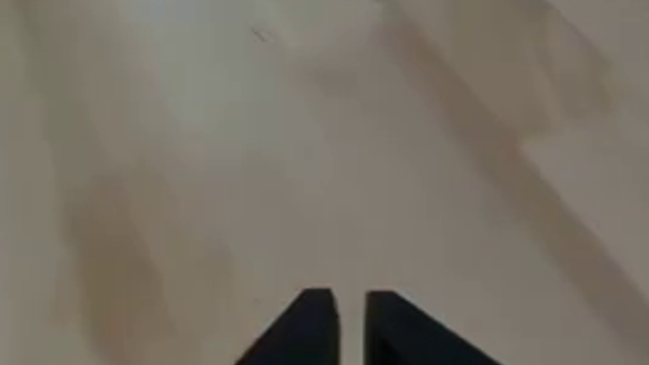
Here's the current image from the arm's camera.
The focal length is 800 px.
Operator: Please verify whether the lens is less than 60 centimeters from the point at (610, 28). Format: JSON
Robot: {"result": true}
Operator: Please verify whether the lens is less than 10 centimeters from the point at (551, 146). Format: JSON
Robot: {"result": false}
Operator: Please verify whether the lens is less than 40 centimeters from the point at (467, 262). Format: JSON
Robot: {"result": true}
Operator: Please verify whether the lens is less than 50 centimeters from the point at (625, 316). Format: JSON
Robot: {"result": true}
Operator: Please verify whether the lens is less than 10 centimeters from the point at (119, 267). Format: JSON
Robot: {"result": false}
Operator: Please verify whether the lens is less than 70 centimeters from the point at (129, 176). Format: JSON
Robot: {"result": true}
